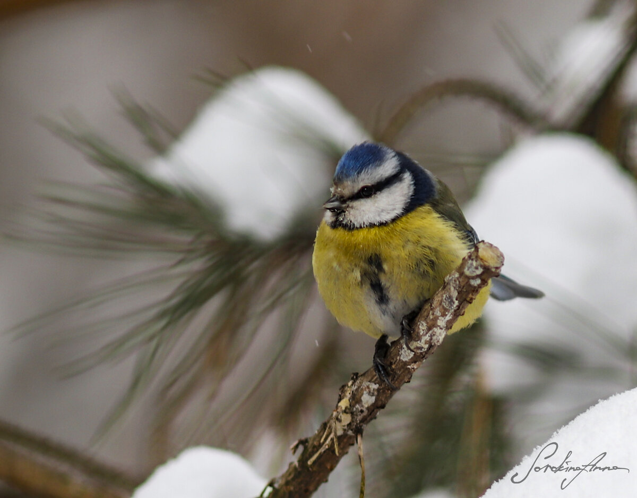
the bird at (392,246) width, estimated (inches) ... 2
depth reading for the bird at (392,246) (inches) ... 11
